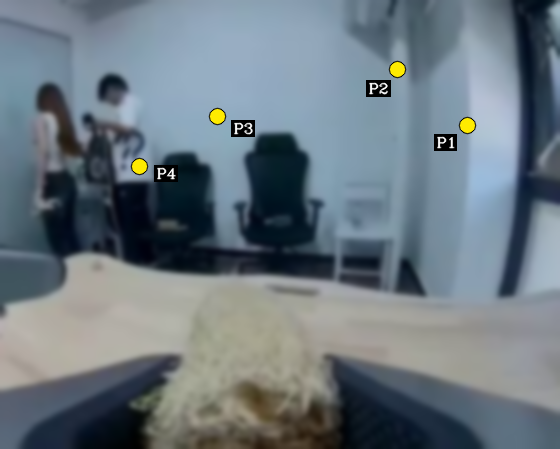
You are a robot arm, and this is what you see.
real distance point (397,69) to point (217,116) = 1.5 m
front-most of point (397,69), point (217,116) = point (397,69)
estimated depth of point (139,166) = 2.1 m
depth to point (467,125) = 1.2 m
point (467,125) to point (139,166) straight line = 2.2 m
